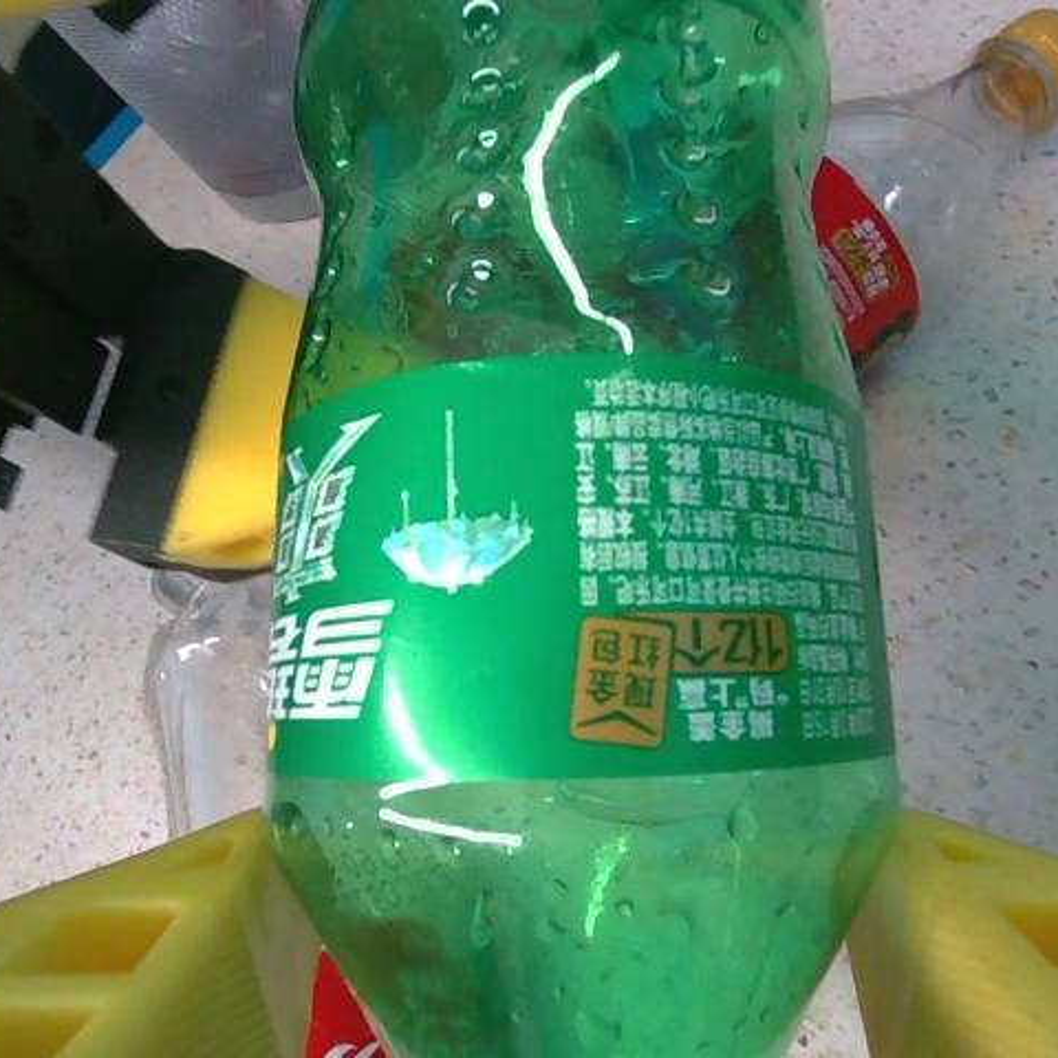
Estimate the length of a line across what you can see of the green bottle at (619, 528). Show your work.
Real size ≈ 5.5 cm
Opposite edges: (281, 528), (871, 528)
Size in the image = 871 - 281 = 590 px
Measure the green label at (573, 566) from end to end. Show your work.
Real size ≈ 5.5 cm
Opposite edges: (276, 574), (873, 558)
Size in the image = sqrt((873 - 276)^2 + (574 - 558)^2) = 597 px
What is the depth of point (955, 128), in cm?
23.4
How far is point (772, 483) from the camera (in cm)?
7.3
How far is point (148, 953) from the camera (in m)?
0.064
